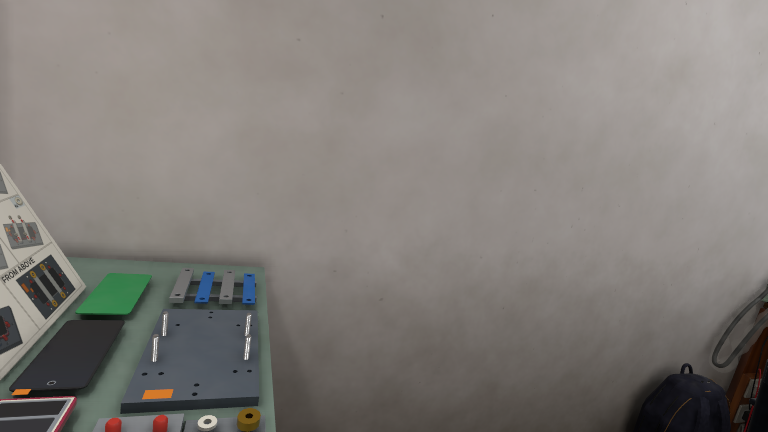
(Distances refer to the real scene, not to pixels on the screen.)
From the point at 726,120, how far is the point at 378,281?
124.9 cm

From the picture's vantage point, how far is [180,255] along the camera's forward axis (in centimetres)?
90.6

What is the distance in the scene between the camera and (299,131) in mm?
916

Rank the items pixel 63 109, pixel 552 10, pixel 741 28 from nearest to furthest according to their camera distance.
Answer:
pixel 63 109 < pixel 552 10 < pixel 741 28

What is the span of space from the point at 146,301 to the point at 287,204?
1.165 feet

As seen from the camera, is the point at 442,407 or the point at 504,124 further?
the point at 442,407

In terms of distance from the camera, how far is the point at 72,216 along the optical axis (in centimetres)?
82.4

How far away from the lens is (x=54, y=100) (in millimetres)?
767

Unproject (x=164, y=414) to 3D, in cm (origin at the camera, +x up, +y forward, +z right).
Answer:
(-23.0, 46.7, -25.5)

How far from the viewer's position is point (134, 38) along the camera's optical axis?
2.558 feet

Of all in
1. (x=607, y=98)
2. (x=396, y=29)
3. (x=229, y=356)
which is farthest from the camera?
(x=607, y=98)

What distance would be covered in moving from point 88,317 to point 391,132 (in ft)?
2.29

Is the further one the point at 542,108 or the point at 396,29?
the point at 542,108

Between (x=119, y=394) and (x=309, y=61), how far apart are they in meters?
0.70

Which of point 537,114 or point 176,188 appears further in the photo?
point 537,114

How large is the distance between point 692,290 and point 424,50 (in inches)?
52.42

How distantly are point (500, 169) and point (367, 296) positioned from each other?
19.64 inches

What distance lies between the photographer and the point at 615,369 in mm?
1453

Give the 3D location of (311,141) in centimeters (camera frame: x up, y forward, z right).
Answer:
(17.2, 92.9, -16.7)

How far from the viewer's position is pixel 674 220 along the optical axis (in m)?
1.35

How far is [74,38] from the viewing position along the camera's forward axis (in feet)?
2.47

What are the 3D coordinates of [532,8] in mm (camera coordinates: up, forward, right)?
(520, 1009, 372)

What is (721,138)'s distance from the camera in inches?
52.00
